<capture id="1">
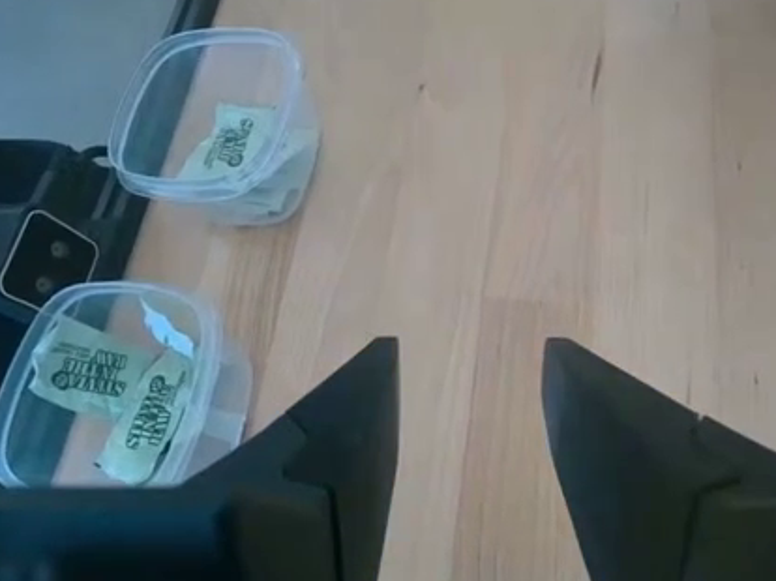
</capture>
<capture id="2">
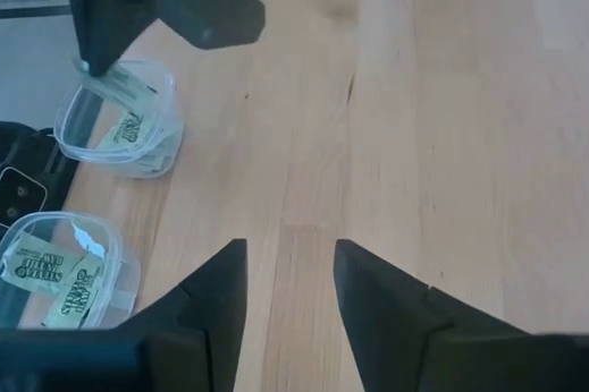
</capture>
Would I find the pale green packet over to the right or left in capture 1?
Left
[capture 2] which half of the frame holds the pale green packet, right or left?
Left
